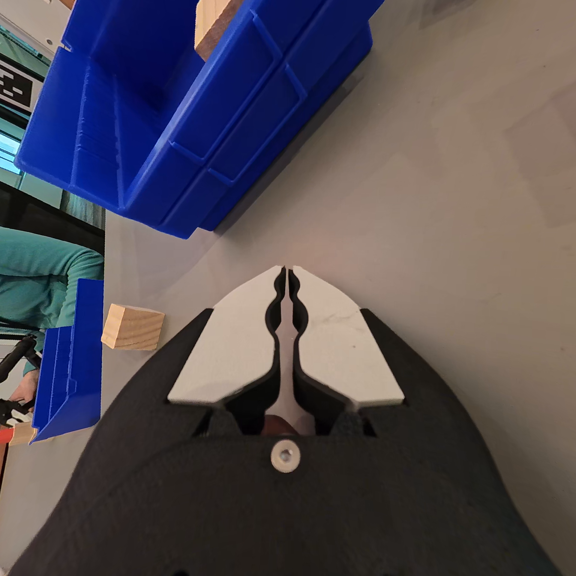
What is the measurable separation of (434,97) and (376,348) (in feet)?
0.473

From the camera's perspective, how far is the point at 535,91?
105 millimetres

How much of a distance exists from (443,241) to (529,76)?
0.081 m

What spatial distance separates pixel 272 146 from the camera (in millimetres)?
185

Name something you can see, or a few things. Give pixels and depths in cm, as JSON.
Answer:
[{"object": "big blue bin", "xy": [174, 124], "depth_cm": 14.2}, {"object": "black-and-white square marker", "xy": [14, 85], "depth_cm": 71.8}]

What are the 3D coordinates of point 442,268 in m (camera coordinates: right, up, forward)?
(0.071, 0.009, 0.112)

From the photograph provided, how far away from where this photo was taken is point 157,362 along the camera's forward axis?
0.073m

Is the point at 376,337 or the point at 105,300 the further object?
the point at 105,300

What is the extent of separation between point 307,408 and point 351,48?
0.213 meters

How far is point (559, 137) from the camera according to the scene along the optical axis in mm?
97

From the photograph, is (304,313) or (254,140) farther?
(254,140)

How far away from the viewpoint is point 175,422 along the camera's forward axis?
0.191 feet

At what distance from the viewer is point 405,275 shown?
0.395ft

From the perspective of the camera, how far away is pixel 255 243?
19.4 cm

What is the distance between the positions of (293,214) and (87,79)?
27.5cm

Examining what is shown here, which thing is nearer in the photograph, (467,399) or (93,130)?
(467,399)

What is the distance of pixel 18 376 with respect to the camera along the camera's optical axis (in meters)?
0.907

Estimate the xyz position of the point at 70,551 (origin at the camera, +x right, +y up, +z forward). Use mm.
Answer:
(-34, -41, 38)
